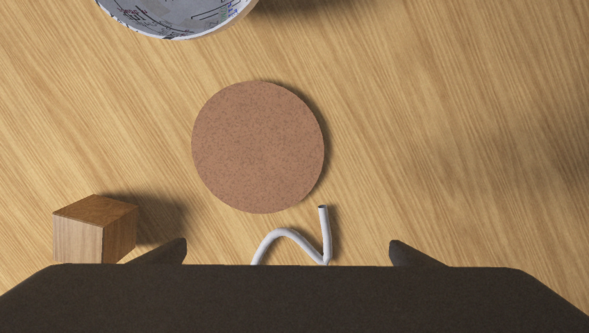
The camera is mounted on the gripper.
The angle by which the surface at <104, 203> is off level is 90 degrees.
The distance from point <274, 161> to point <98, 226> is 12.3 cm.
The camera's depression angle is 74 degrees.
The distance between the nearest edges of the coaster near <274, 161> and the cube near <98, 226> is 5.9 cm.
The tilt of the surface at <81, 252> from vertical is 90 degrees.
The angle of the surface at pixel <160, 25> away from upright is 27 degrees.
